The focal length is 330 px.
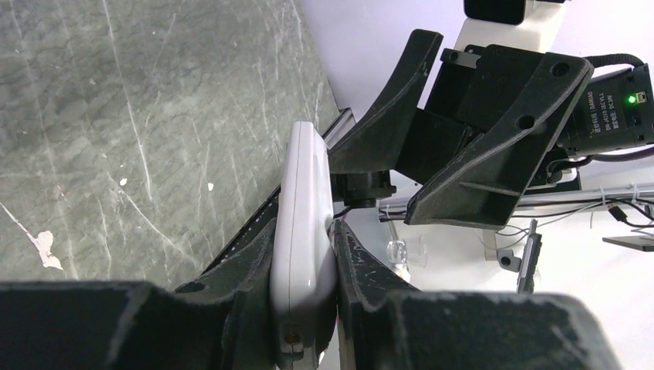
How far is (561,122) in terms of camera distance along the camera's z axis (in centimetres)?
17.7

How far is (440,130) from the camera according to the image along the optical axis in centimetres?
22.9

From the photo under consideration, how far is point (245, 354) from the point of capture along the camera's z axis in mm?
72

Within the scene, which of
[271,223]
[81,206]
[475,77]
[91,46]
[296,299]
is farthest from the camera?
[91,46]

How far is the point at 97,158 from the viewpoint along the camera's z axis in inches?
11.71

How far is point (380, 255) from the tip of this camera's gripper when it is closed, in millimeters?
763

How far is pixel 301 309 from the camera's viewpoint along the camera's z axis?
0.303ft

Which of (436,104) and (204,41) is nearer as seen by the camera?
(436,104)

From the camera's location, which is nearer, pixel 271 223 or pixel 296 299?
pixel 296 299

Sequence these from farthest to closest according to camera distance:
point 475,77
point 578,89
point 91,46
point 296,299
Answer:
point 91,46, point 475,77, point 578,89, point 296,299

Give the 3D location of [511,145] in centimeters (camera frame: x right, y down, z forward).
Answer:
(10.6, -2.4, 18.9)

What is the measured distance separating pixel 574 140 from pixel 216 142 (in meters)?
0.372

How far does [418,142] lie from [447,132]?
22mm

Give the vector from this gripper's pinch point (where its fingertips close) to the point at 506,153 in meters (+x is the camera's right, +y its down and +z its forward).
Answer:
(0.108, -0.037, 0.038)

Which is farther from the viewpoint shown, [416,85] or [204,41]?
[204,41]

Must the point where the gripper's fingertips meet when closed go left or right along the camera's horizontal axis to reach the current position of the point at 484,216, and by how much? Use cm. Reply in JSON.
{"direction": "right", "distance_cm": 10.0}

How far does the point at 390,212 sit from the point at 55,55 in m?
0.763

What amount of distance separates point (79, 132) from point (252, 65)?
27.9 cm

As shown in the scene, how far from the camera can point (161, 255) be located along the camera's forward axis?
1.121ft

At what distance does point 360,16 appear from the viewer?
0.691 m

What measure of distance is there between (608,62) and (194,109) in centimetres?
39.5

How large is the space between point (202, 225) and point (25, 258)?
166 mm

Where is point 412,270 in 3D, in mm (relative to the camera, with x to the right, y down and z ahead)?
(286, 279, 1105)

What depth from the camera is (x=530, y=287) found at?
0.681 meters

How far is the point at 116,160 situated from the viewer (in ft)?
1.025

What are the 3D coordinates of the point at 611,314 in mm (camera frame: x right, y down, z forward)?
(821, 367, 945)

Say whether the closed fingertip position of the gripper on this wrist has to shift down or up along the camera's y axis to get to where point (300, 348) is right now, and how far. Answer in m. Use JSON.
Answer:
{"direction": "down", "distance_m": 0.029}
